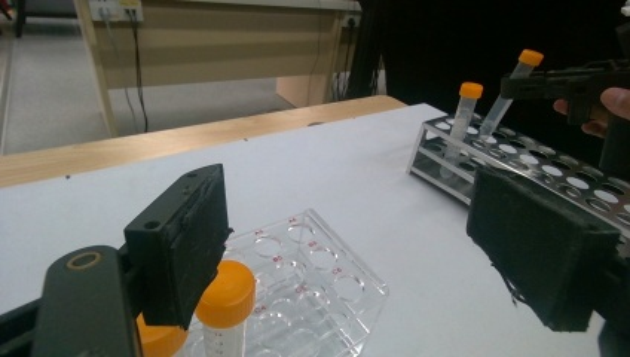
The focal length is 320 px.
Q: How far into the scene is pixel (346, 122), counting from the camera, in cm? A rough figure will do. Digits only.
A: 53
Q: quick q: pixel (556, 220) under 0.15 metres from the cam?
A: Yes
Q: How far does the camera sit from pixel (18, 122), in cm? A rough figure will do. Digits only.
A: 166
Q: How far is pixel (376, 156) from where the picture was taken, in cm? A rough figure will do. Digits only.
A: 44
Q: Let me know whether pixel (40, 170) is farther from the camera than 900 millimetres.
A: No
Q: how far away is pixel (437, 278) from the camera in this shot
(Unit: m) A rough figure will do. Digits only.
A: 0.28
